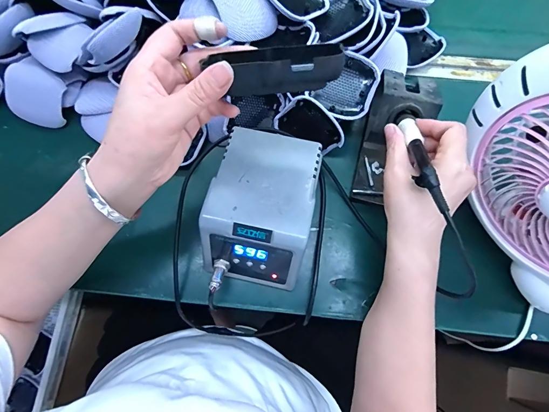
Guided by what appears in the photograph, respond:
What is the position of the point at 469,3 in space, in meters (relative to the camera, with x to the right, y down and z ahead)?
(0.322, -0.334, 0.511)

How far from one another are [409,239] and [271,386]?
0.847ft

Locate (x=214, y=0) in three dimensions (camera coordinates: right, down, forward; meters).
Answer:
(-0.067, -0.233, 0.350)

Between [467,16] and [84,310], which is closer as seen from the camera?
[467,16]

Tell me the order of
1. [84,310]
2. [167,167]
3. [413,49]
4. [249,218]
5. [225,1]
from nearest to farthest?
[167,167]
[249,218]
[225,1]
[413,49]
[84,310]

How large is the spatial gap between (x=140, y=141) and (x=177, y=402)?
226 millimetres

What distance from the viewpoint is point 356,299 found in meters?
0.38

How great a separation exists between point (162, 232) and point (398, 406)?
0.34 metres

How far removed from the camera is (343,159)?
0.43m

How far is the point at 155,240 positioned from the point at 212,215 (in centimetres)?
13.3

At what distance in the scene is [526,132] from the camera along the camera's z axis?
30.0 cm

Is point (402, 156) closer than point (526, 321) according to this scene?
Yes

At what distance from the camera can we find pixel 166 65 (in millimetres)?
247

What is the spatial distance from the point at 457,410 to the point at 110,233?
0.92 m

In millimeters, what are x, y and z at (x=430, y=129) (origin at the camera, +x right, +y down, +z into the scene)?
(163, -80, 324)

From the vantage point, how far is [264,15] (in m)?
0.37

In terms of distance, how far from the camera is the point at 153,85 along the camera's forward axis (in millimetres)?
236

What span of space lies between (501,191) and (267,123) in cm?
27.8

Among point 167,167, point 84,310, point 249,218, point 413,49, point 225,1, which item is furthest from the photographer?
point 84,310

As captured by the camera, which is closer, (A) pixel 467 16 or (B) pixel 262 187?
(B) pixel 262 187

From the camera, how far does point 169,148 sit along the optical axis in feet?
0.80

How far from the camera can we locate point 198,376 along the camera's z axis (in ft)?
1.25

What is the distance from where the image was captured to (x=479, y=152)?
340mm
